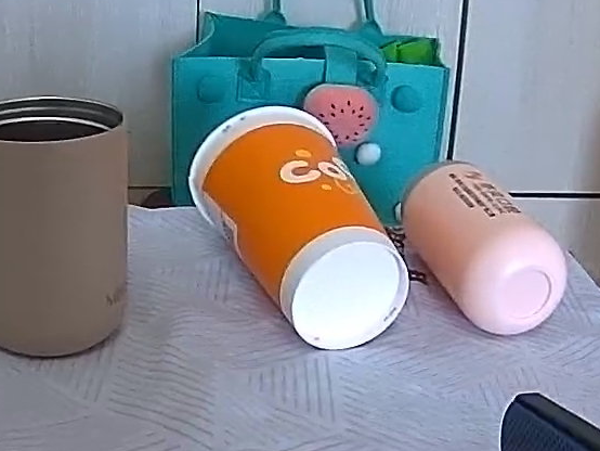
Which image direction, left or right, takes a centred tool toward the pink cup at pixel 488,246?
right

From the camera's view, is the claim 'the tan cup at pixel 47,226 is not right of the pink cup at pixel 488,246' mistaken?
no

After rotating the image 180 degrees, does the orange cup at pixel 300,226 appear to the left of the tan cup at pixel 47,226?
yes

